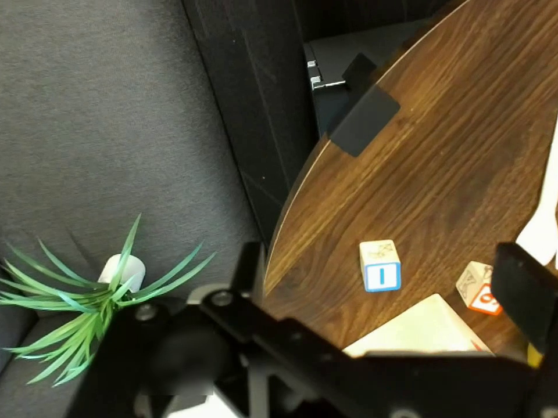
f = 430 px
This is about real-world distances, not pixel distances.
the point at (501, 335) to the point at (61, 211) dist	1006 millimeters
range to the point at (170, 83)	950 millimeters
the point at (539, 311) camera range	126 millimeters
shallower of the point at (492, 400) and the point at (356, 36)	The point at (492, 400)
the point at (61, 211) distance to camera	1072 millimeters
